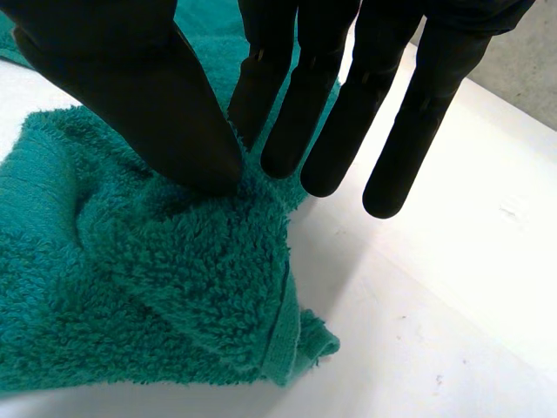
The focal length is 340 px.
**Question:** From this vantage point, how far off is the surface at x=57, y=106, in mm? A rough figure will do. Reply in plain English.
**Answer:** The distance from the camera to the surface at x=57, y=106 is 208 mm.

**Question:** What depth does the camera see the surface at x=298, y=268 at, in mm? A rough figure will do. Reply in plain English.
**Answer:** Along the camera's viewing axis, the surface at x=298, y=268 is 192 mm out.

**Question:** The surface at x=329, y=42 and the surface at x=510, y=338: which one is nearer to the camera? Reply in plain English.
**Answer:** Between the surface at x=329, y=42 and the surface at x=510, y=338, the lens is nearest to the surface at x=329, y=42.

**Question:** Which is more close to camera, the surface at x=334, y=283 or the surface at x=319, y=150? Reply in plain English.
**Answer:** Of the surface at x=334, y=283 and the surface at x=319, y=150, the one in front from the camera's view is the surface at x=319, y=150.

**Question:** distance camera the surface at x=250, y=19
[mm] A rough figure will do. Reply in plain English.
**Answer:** The camera depth at the surface at x=250, y=19 is 121 mm.

